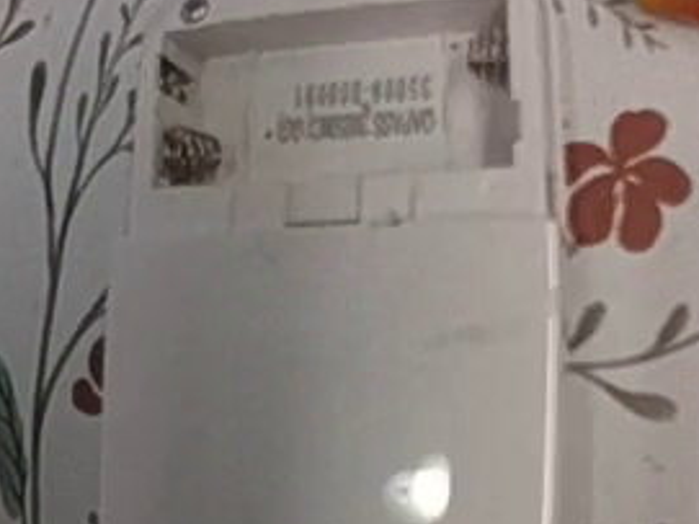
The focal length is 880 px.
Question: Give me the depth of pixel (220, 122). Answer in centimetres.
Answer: 11.6 centimetres

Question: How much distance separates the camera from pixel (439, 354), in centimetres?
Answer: 9.1 centimetres

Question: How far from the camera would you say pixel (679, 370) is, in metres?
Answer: 0.104 metres

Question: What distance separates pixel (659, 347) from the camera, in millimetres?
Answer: 105 millimetres

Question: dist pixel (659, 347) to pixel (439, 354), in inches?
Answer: 1.3 inches

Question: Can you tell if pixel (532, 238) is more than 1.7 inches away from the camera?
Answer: yes

